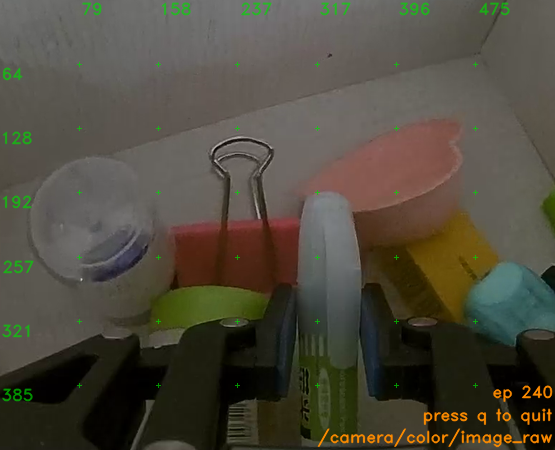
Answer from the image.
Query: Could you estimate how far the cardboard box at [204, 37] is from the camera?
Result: 18.5 cm
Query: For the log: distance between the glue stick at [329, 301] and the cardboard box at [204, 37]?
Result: 10.7 cm
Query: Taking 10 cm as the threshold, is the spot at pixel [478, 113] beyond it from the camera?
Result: yes
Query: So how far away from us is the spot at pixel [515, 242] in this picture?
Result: 22.0 cm
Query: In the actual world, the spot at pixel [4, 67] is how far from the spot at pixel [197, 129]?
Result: 9.3 cm
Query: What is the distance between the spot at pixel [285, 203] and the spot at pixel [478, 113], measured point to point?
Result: 10.7 cm
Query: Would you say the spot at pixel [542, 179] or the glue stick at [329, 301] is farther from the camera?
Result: the spot at pixel [542, 179]
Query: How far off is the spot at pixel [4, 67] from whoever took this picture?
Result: 15.7 cm
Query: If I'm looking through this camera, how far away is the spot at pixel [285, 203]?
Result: 22.1 cm
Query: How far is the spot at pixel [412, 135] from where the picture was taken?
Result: 20.7 cm
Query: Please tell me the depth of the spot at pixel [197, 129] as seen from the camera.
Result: 23.0 cm
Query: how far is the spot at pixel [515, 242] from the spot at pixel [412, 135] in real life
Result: 6.8 cm
